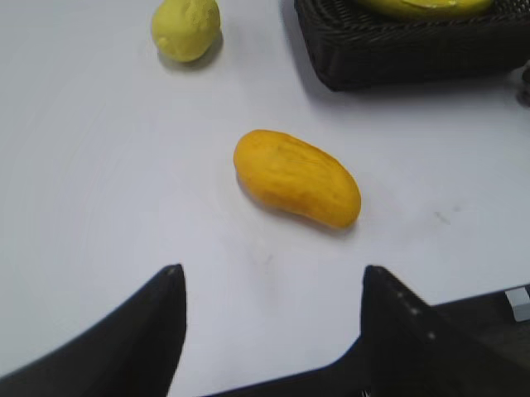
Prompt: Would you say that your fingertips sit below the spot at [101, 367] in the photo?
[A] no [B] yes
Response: A

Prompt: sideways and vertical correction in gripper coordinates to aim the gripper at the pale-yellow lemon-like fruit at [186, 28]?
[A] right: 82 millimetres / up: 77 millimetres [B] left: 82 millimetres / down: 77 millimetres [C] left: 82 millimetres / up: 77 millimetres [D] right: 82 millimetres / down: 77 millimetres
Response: C

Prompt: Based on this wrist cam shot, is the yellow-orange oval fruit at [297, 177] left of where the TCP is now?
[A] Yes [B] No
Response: B

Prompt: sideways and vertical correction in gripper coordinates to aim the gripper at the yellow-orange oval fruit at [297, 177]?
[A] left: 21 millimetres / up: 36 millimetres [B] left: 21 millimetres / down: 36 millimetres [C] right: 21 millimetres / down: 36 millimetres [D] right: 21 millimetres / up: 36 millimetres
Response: C

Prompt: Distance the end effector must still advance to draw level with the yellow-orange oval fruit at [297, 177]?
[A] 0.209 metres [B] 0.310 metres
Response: A

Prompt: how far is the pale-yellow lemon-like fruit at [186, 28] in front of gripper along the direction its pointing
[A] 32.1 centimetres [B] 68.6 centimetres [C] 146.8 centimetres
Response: A

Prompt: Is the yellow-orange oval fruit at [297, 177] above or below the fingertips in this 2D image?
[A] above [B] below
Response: A

